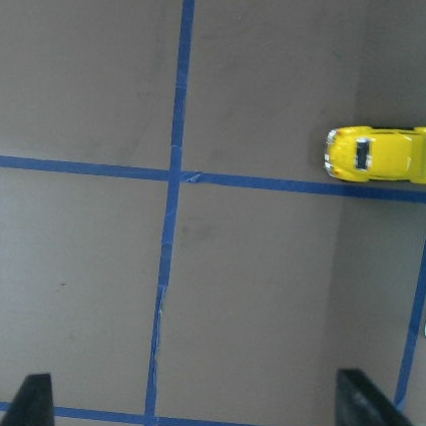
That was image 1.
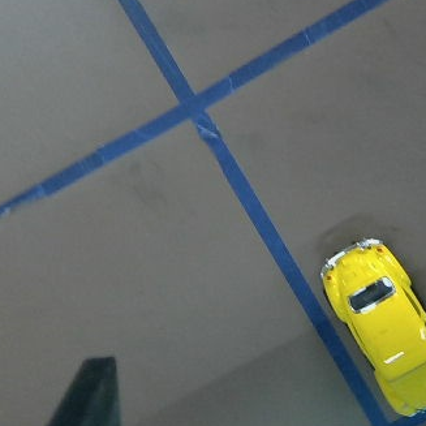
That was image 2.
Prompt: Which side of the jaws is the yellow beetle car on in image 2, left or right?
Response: right

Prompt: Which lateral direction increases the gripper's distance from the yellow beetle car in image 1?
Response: left

